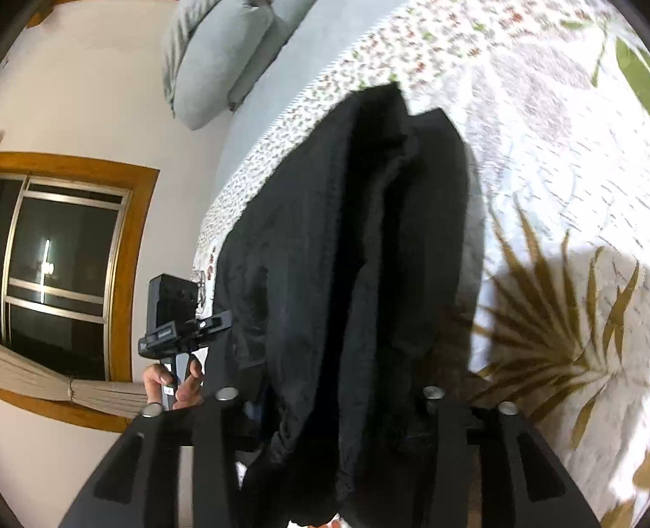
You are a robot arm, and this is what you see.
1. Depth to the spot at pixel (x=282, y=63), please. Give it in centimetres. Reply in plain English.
Close to 55.3 centimetres.
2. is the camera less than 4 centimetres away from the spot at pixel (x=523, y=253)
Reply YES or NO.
NO.
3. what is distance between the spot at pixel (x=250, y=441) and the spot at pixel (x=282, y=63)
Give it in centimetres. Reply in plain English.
The distance is about 78.3 centimetres.
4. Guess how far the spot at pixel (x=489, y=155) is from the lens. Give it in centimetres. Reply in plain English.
I'd estimate 11.1 centimetres.
